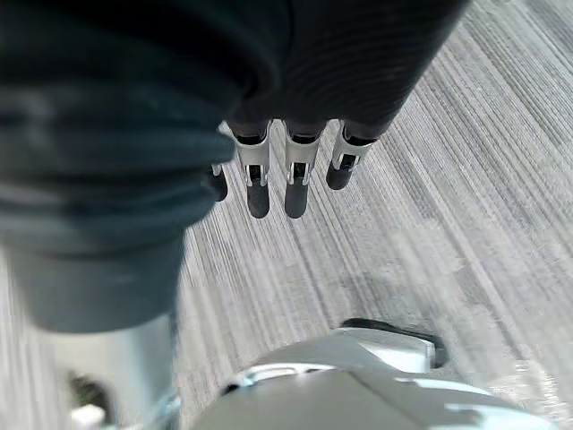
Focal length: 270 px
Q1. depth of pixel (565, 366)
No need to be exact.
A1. 37 centimetres

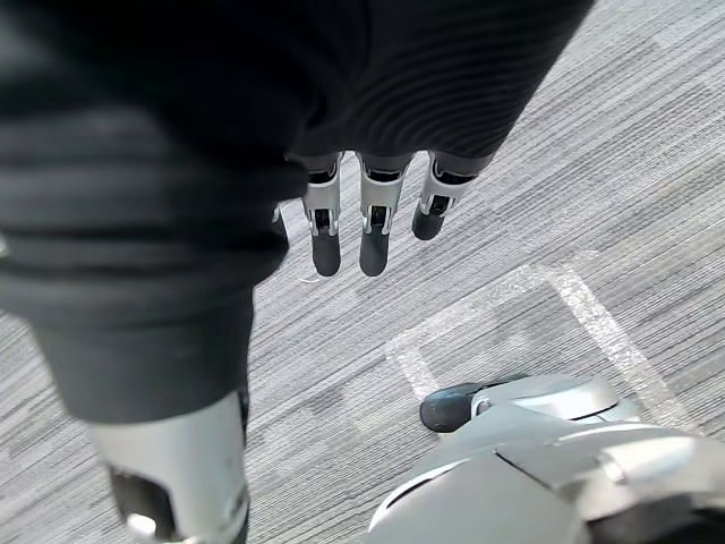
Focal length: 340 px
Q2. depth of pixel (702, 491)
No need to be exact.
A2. 11 centimetres

